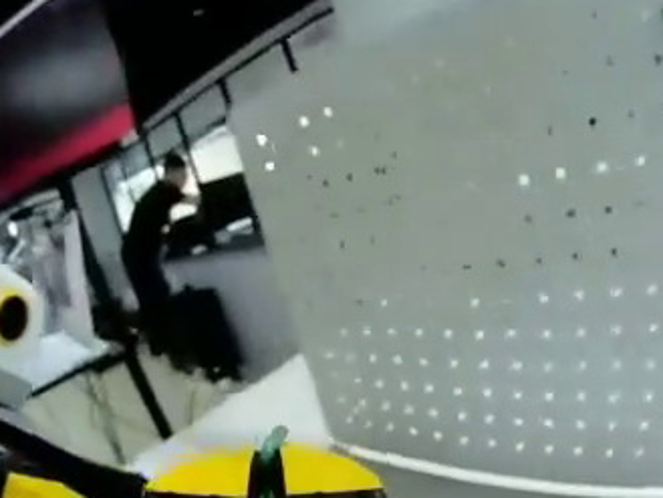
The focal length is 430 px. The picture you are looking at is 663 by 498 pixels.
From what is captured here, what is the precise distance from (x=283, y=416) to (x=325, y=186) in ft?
1.135

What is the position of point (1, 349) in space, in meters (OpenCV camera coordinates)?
(-0.144, 0.046, 0.144)

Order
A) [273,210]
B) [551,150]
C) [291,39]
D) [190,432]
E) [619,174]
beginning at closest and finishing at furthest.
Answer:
[619,174]
[551,150]
[273,210]
[190,432]
[291,39]

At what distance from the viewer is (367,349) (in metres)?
0.367

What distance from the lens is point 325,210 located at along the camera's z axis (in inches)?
13.57

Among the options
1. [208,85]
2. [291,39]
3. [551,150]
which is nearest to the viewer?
[551,150]

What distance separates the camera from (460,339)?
306 mm

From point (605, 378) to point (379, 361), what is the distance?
0.192 m

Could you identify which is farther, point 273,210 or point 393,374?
point 273,210

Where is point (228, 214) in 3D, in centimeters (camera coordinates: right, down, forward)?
(-72.3, -24.3, 295.6)

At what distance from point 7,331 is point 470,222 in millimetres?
272

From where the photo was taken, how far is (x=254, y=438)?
0.500 meters

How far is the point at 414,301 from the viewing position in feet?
1.055

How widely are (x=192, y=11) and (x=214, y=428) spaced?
342.4 centimetres

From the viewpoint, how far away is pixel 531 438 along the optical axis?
0.289 m

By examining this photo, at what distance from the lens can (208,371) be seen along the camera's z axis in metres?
2.580

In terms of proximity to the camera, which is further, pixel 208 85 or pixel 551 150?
pixel 208 85

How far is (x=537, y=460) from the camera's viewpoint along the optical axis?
0.950 ft

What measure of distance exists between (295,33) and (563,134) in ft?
13.220

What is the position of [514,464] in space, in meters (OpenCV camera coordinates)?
(0.161, 0.178, 0.304)

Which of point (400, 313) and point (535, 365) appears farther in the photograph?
point (400, 313)

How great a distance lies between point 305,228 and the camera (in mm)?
366

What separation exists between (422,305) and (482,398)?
9.0cm
